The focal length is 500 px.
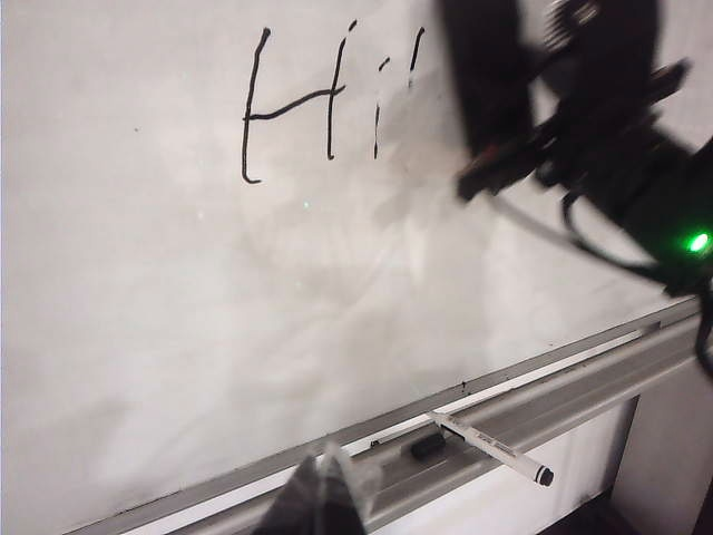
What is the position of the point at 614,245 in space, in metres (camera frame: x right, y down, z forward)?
(0.278, -0.026, 0.570)

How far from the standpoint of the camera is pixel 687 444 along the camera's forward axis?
3.969ft

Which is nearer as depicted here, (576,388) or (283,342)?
(283,342)

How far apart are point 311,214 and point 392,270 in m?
0.09

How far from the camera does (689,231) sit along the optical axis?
0.830 ft

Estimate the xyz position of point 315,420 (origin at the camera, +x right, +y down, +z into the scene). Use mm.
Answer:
(-43, 130, 432)

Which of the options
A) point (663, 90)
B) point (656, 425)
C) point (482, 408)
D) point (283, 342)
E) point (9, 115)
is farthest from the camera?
point (656, 425)

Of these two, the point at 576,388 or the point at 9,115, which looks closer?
the point at 9,115

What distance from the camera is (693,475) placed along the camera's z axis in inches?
47.26

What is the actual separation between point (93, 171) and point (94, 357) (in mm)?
116

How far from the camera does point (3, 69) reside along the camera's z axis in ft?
0.79

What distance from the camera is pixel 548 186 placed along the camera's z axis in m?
0.31

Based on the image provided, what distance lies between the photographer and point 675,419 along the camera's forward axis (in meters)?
1.24

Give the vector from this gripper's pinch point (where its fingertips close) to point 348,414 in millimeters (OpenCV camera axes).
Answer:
(-7, 91, 355)

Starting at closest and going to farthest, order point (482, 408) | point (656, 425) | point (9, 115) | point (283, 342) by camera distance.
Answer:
point (9, 115) → point (283, 342) → point (482, 408) → point (656, 425)

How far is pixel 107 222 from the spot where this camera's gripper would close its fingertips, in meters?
0.25

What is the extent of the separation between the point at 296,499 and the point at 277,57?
0.28 m

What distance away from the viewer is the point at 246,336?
36.6 cm

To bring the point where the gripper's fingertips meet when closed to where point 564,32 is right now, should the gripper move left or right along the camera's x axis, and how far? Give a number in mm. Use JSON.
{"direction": "right", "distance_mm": 113}

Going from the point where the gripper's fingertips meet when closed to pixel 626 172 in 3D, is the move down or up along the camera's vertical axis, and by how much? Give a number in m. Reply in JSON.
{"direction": "up", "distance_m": 0.089}

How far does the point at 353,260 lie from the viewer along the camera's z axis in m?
0.39

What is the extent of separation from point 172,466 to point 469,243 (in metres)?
0.30

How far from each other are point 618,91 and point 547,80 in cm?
3.9

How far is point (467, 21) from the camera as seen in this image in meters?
0.36

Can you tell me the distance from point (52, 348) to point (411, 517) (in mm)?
965

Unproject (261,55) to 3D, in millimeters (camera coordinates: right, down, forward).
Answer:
(-62, -126, 300)

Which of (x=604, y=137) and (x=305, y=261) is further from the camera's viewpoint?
(x=305, y=261)
